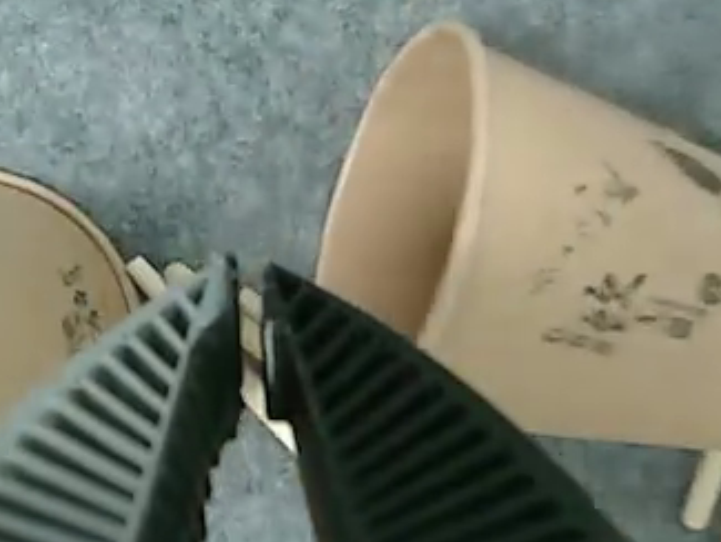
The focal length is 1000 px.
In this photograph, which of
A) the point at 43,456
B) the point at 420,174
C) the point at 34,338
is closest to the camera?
the point at 43,456

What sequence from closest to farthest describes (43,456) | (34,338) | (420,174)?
(43,456)
(34,338)
(420,174)

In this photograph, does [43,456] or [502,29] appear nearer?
[43,456]

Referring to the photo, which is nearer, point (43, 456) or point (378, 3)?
point (43, 456)

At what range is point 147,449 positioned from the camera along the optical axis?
0.330ft

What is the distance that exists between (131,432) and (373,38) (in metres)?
0.129

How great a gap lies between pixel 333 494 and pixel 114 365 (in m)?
0.029

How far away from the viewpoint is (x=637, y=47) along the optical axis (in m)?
0.216

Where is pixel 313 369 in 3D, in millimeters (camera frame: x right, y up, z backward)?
(-5, -11, -112)

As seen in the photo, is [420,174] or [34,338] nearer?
[34,338]

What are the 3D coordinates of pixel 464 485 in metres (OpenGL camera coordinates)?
(0.010, -0.020, -0.095)

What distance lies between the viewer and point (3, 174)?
0.203m

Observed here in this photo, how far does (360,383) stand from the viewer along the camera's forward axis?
0.109 metres

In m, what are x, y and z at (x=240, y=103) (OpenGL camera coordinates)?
(-0.026, 0.036, -0.210)

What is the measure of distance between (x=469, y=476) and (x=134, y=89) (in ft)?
0.455

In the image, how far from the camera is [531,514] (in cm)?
9.2

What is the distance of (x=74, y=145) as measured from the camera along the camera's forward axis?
20.9cm

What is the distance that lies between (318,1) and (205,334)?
0.113m

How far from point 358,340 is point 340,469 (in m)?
0.020

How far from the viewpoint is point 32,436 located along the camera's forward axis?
0.099 m

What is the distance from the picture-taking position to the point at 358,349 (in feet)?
0.374

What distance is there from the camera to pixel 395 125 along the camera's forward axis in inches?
7.60

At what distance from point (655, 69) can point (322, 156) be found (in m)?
0.075
